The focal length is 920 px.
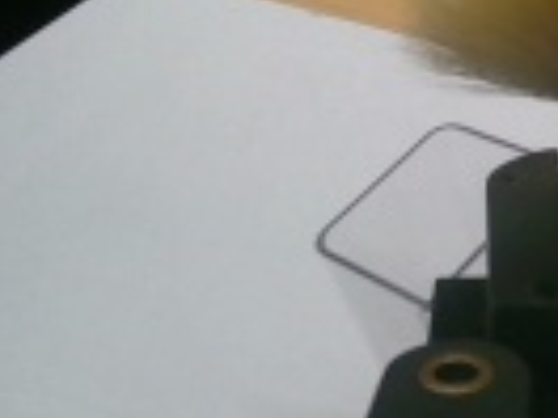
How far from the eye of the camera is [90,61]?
0.626 metres

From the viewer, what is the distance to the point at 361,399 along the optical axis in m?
0.352

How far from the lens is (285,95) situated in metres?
0.524

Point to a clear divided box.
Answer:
[391,187]

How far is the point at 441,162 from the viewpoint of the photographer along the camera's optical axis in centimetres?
28.5

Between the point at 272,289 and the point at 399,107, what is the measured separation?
4.97 inches

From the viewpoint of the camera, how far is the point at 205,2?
0.637 metres

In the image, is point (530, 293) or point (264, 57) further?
point (264, 57)

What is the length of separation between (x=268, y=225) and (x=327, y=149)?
55 mm

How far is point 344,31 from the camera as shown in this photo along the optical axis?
0.550 metres

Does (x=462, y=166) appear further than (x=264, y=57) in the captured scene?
No

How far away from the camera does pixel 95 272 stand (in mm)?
469

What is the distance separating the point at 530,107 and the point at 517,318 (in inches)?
15.00

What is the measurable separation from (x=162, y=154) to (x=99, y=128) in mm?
59

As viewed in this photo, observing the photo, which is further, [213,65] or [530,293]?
[213,65]

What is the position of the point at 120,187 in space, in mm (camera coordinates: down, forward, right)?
(-11, 514, -78)

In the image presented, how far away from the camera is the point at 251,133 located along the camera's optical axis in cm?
50.8

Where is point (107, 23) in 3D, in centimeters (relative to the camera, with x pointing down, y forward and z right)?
(-12.5, 65.9, -10.9)
